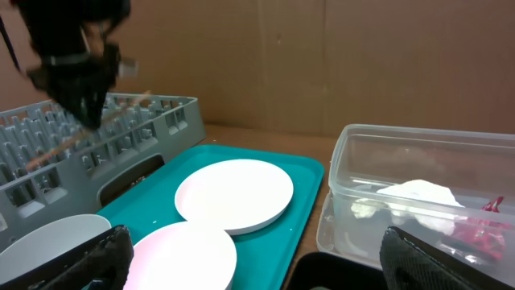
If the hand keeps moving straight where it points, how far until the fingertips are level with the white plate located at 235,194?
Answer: Around 283 mm forward.
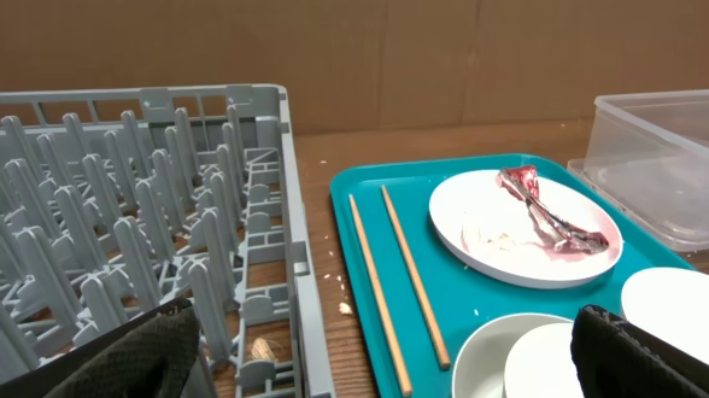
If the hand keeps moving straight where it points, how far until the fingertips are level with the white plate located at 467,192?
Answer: Around 322 mm forward.
